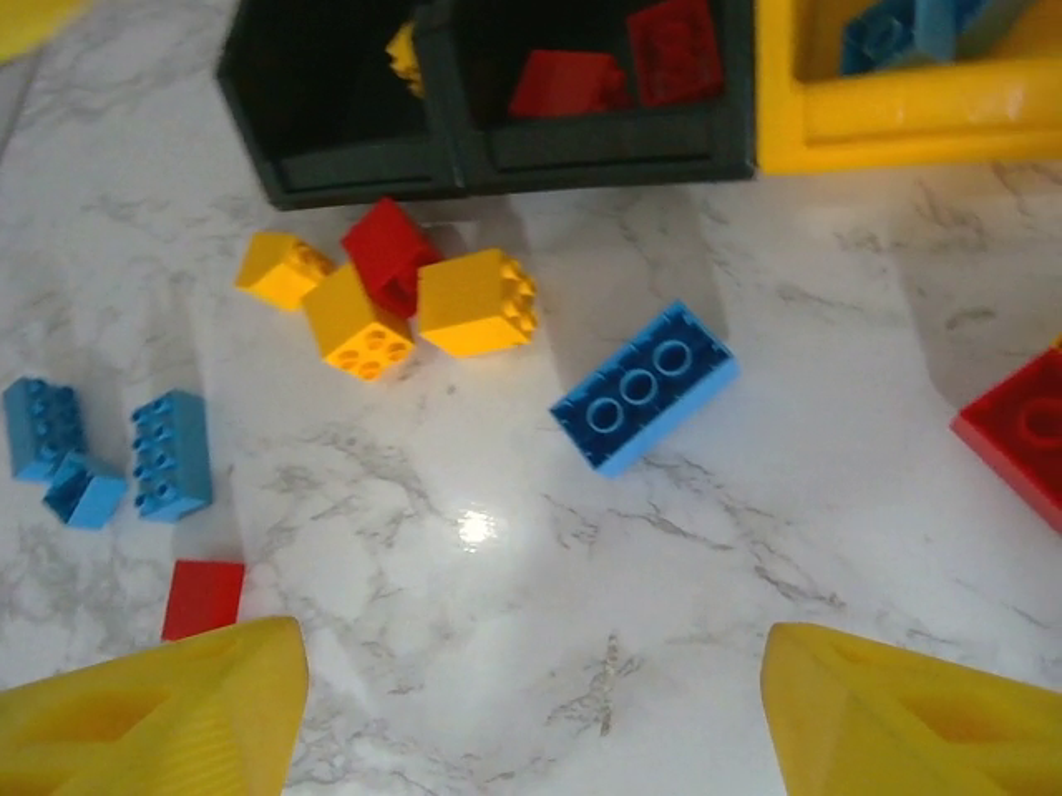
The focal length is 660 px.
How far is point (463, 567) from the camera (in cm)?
27.2
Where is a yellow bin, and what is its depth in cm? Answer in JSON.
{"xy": [896, 108], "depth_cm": 20.7}
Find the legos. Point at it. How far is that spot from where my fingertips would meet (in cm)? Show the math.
Where the fingertips would meet: at (534, 655), depth ≈ 9.3 cm
Legos: at (644, 408), depth ≈ 24.0 cm
Ahead = object depth − fingertip depth = 24.0 − 9.3 = 14.7 cm
Right of the fingertips ≈ 4.1 cm
Down from the fingertips ≈ -3.4 cm
Straight-line distance = √(ahead² + right² + down²) = √(14.7² + 4.1² + (-3.4)²) = 15.6 cm
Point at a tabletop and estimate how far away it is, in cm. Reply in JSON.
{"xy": [664, 548], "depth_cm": 24.1}
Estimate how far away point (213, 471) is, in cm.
34.6
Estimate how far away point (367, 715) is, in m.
0.272
